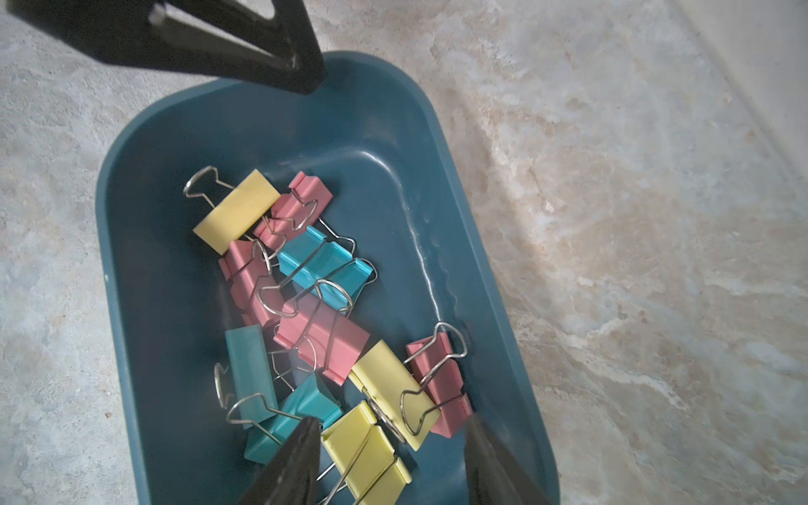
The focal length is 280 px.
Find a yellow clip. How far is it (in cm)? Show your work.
Pixel: (380, 376)
Edges: (381, 410), (415, 381)
Size in the image = sqrt((415 - 381)**2 + (410 - 381)**2) = 45 px
Actual size ~ 2.3 cm
Distance from the camera = focal length * actual size / size in the image = 280 * 2.3 / 45 = 14.3 cm
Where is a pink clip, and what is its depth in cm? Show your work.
Pixel: (299, 207)
Edges: (268, 246), (320, 180)
Size in the image = sqrt((320 - 268)**2 + (246 - 180)**2) = 84 px
Actual size ~ 5.2 cm
Distance from the camera = focal length * actual size / size in the image = 280 * 5.2 / 84 = 17.3 cm
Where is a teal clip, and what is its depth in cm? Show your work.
Pixel: (245, 339)
Edges: (233, 378), (269, 370)
Size in the image = sqrt((269 - 233)**2 + (378 - 370)**2) = 37 px
Actual size ~ 2.1 cm
Distance from the camera = focal length * actual size / size in the image = 280 * 2.1 / 37 = 15.9 cm
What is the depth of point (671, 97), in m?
0.220
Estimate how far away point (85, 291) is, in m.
0.192
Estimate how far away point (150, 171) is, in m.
0.152
